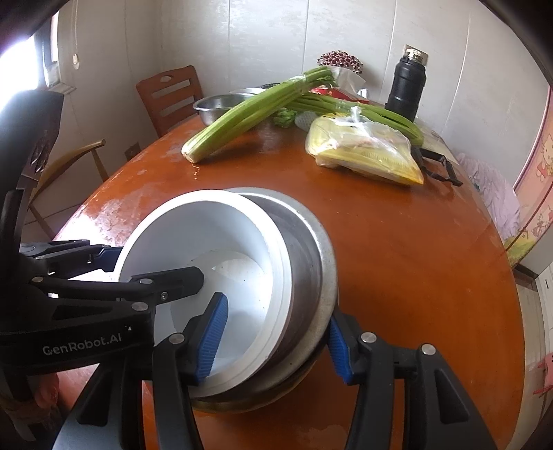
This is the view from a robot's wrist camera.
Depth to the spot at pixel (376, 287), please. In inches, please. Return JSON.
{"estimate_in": 8.0}

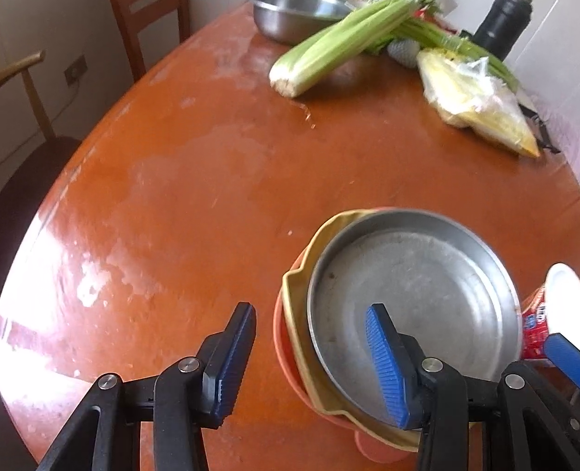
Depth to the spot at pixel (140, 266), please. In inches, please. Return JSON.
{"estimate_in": 7.0}

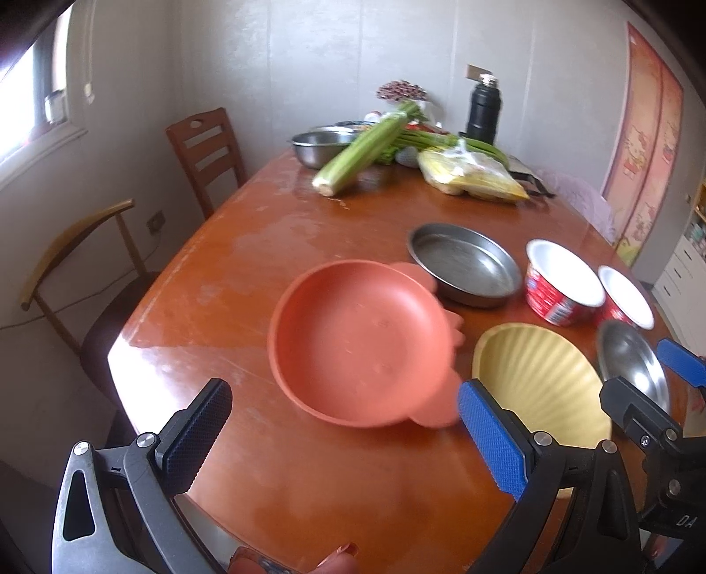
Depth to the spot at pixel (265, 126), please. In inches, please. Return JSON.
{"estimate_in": 40.7}

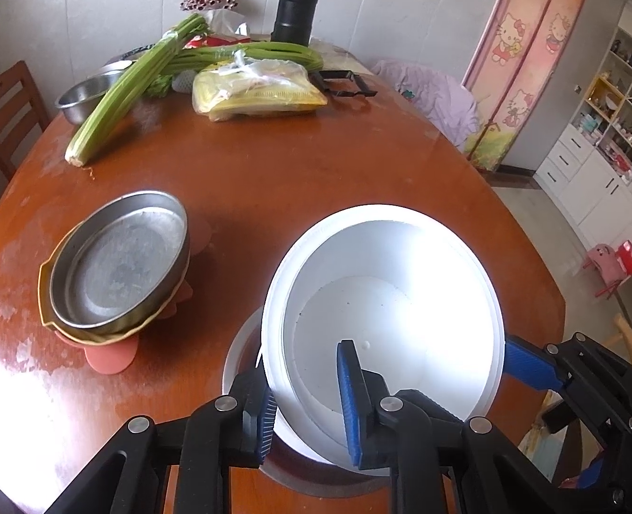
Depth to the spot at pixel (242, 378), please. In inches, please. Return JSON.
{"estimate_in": 3.6}

